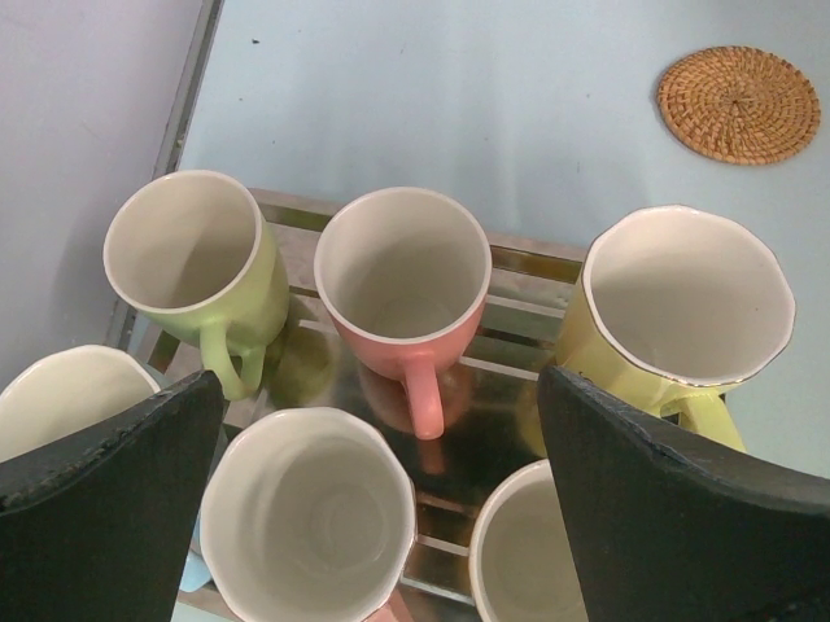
<question>What depth would a depth sensor at the camera report for the pale yellow-green cup at (x=678, y=323)? (in mm)</question>
<answer>271 mm</answer>
<question>Let's figure out how wide the woven coaster at (x=735, y=93) is. (in mm)</question>
<answer>107 mm</answer>
<question>Which of the light green cup at (x=193, y=264) and the woven coaster at (x=735, y=93) is at the front, depth-wise?</question>
<answer>The light green cup</answer>
